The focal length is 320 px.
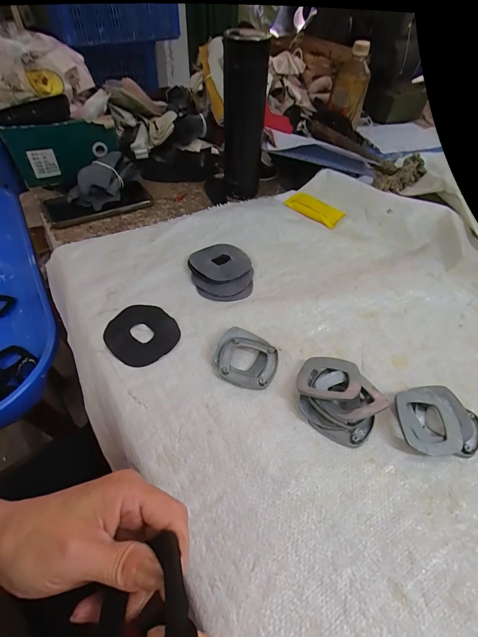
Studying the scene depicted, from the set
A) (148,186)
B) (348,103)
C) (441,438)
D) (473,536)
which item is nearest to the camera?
(473,536)

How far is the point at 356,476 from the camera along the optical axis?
11.21 inches

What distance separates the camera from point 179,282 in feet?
1.41

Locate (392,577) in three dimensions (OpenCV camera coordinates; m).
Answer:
(0.117, 0.197, 0.240)

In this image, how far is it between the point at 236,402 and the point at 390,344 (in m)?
0.20

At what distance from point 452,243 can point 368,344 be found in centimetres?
25.6

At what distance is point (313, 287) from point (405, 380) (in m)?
0.16

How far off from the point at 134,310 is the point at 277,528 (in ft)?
0.90

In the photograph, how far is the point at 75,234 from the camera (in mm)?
478

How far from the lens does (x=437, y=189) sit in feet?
1.88

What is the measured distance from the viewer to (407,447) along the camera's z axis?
1.001ft

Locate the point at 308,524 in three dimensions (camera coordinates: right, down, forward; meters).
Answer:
(0.057, 0.170, 0.260)

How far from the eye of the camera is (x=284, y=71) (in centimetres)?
73.7

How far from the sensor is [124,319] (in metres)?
0.38

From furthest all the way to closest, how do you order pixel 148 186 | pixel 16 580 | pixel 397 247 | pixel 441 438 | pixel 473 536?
pixel 148 186 → pixel 397 247 → pixel 441 438 → pixel 473 536 → pixel 16 580

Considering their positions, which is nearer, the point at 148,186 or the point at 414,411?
the point at 414,411

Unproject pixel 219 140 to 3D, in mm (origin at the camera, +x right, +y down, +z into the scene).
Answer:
(-42, -381, 674)

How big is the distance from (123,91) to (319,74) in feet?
1.46

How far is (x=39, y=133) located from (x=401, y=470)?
682mm

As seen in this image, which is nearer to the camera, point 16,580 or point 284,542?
point 16,580

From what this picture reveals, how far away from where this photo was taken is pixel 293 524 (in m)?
0.26

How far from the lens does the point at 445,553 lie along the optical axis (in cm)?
25.2

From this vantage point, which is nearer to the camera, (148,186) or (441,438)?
(441,438)
